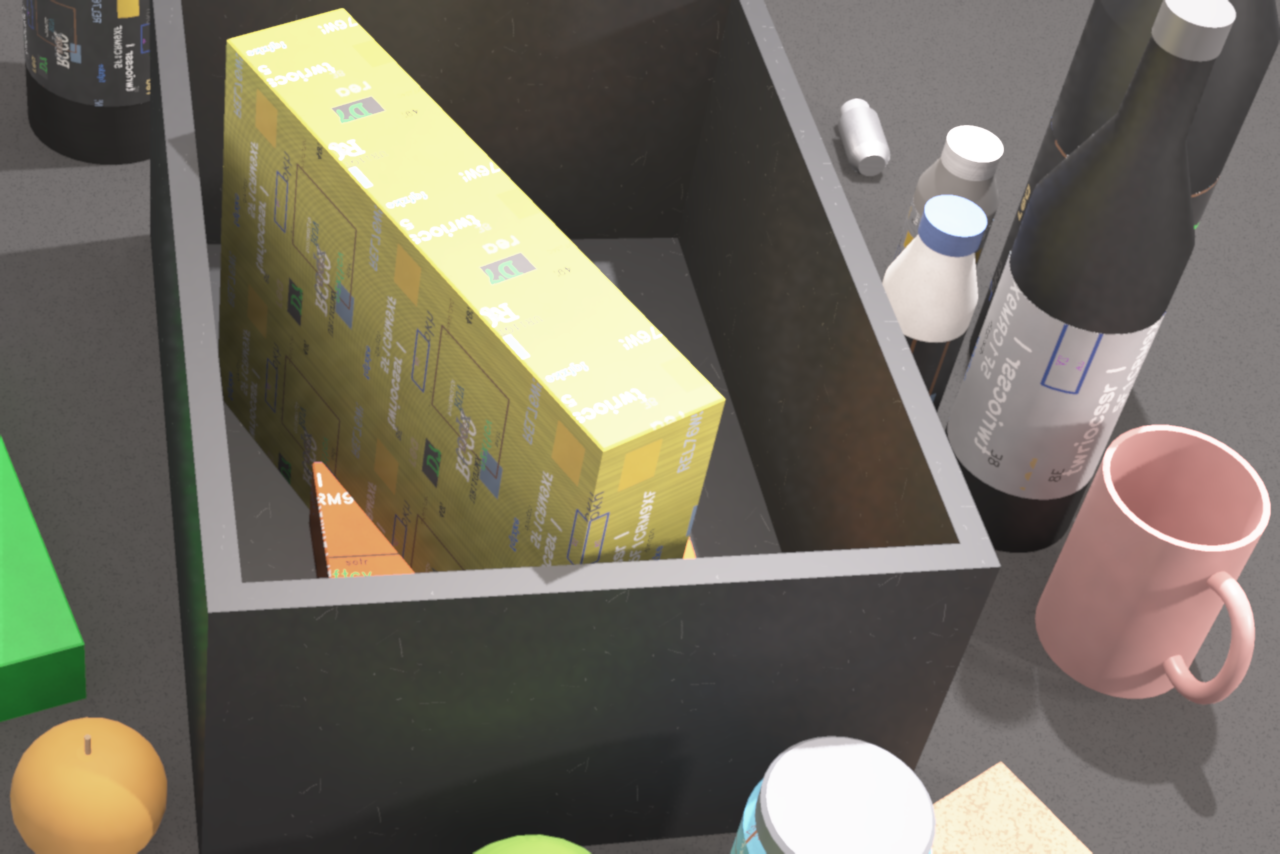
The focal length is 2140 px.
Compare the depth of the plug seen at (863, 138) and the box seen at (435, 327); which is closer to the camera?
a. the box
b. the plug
a.
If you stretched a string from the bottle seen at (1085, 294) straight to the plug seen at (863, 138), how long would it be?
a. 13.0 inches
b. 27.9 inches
a.
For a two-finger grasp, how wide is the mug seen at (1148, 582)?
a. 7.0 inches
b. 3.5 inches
b.
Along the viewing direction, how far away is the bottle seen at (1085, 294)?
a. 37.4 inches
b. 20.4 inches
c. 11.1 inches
a.
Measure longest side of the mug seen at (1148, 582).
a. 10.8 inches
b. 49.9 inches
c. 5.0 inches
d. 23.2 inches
c.
